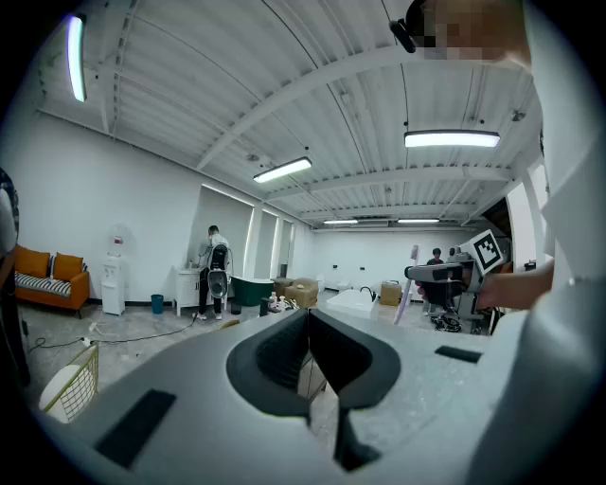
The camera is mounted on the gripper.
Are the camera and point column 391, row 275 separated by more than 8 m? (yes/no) No
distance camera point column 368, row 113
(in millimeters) 1187 mm
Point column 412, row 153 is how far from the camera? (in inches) 63.4 in
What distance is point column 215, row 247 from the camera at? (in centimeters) 201.1 cm
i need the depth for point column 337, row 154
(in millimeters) 1995 mm
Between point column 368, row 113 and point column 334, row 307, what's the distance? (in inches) 103.6 in
